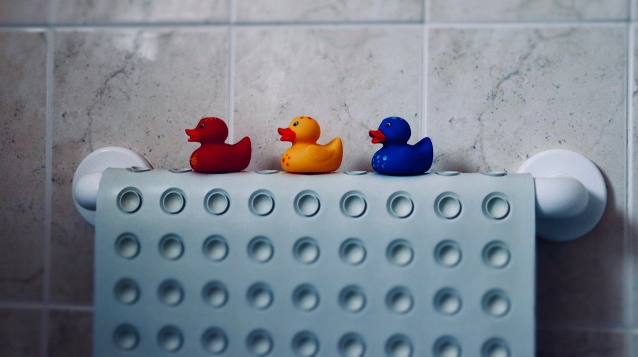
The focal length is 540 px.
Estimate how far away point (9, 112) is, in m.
0.579
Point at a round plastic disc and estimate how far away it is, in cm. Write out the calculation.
Location: (578, 173)
Edge pixels: (557, 148), (580, 236)
Apparent span = √((580 − 557)² + (236 − 148)²) = 91 px
Real span ≈ 8.9 cm
Depth = focal length × real span ÷ apparent span = 540 × 8.9 ÷ 91 = 52.8 cm
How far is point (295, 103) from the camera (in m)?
0.556
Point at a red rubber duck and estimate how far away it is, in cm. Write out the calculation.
Location: (217, 148)
Edge pixels: (187, 129), (246, 167)
Apparent span = √((246 − 187)² + (167 − 129)²) = 70 px
Real span ≈ 6.4 cm
Depth = focal length × real span ÷ apparent span = 540 × 6.4 ÷ 70 = 49.4 cm
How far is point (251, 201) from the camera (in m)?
0.459
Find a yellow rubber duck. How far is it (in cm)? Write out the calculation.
Location: (309, 148)
Edge pixels: (278, 128), (338, 167)
Apparent span = √((338 − 278)² + (167 − 128)²) = 72 px
Real span ≈ 6.4 cm
Depth = focal length × real span ÷ apparent span = 540 × 6.4 ÷ 72 = 48.0 cm
